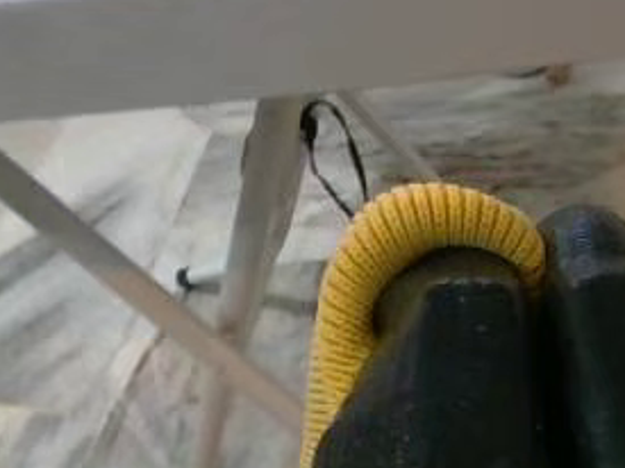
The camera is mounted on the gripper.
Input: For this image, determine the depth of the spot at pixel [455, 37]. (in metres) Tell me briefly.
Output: That's 0.269 m.
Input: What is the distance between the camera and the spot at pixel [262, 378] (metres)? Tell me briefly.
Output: 0.697 m or so.
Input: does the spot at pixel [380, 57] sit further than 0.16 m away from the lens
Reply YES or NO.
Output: YES.
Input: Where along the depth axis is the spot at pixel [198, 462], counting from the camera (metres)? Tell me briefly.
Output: 0.823 m from the camera.
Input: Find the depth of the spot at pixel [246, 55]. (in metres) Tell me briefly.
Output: Close to 0.289 m.
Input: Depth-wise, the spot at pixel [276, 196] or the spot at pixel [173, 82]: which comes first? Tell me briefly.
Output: Pretty sure it's the spot at pixel [173, 82].
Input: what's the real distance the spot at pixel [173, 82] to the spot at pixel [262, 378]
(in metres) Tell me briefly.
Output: Best guess: 0.426 m.
